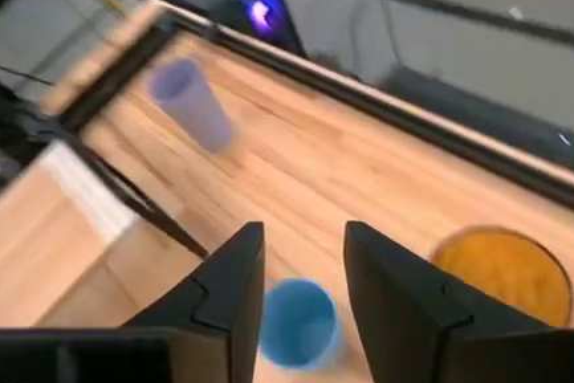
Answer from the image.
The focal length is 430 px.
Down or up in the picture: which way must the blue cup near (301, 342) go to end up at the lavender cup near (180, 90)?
up
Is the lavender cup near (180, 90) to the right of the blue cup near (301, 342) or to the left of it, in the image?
left
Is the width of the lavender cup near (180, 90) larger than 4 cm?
Yes.
